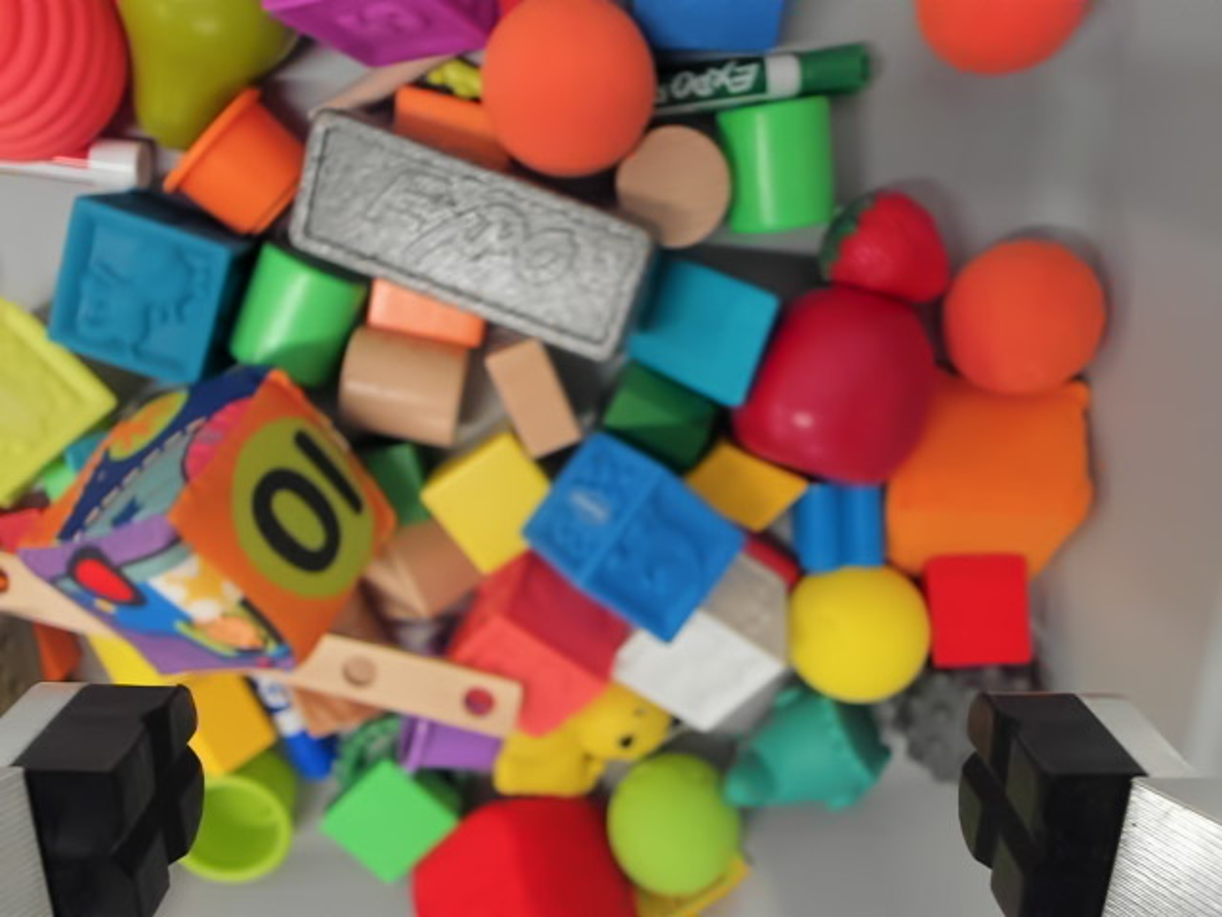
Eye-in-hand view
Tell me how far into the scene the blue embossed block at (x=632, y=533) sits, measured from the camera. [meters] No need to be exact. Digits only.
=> 0.35
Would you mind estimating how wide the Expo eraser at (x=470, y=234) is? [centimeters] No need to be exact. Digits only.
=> 5
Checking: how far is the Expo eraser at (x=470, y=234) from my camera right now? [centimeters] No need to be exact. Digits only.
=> 35
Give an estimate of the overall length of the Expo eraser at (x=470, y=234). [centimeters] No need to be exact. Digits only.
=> 13
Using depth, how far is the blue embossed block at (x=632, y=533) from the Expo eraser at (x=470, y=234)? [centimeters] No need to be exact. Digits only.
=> 12
